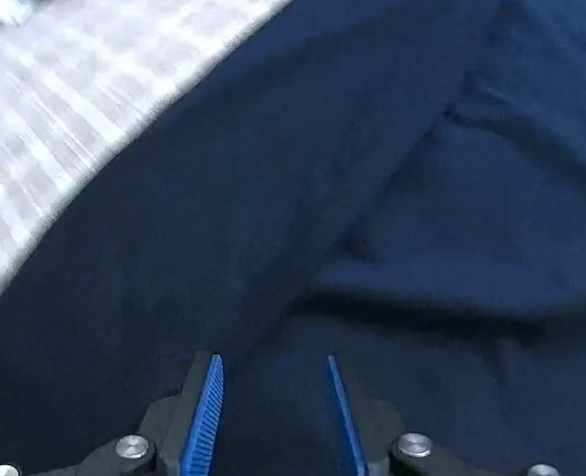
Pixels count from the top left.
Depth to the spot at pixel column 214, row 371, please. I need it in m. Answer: 0.104 m
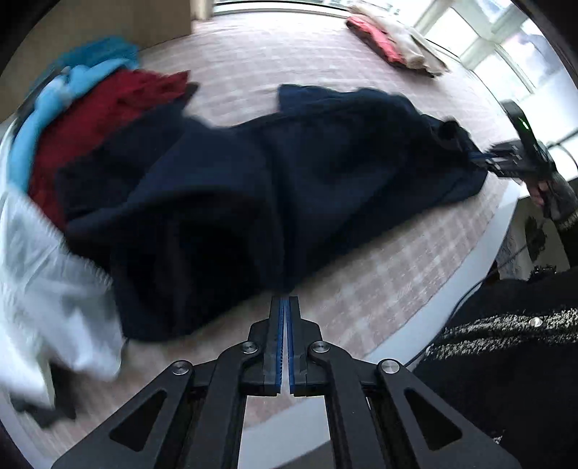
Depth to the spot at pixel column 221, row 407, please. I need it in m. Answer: 0.048 m
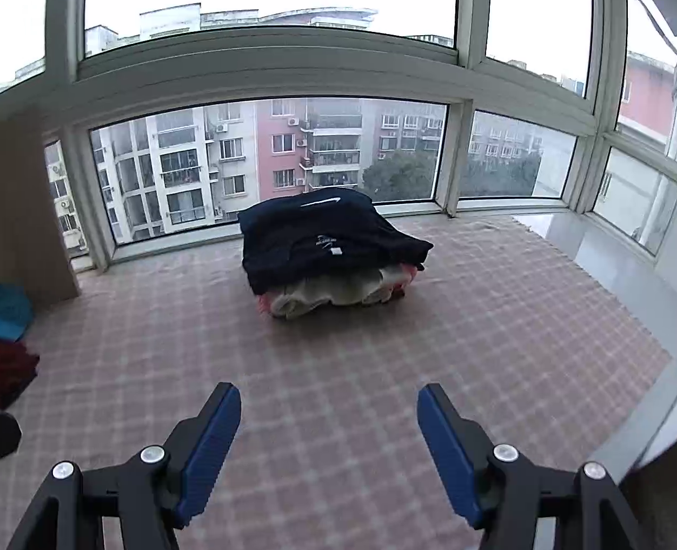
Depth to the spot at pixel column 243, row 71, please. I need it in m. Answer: 0.484 m
